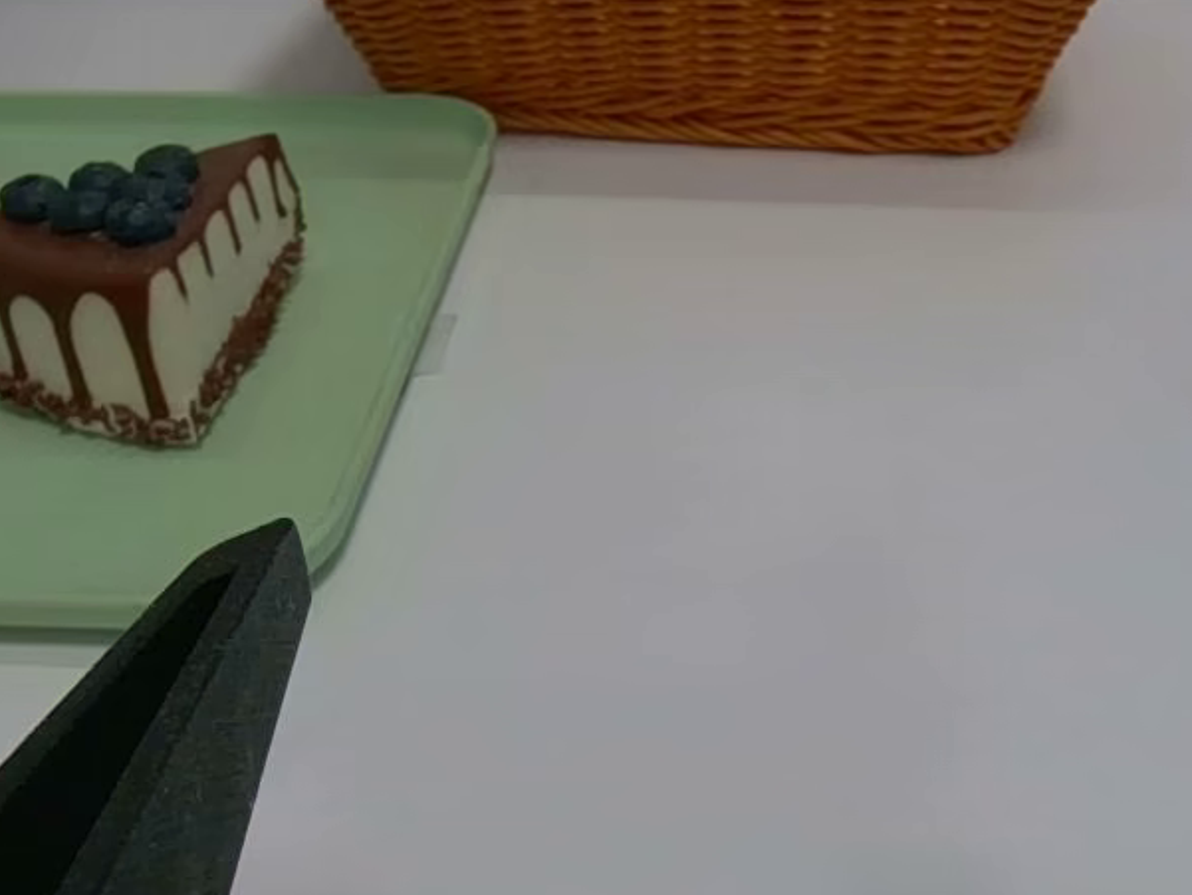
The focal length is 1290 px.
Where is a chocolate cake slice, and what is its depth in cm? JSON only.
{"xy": [121, 272], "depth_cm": 28.7}
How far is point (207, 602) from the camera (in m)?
0.10
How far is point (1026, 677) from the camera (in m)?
0.26
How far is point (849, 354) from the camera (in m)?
0.35
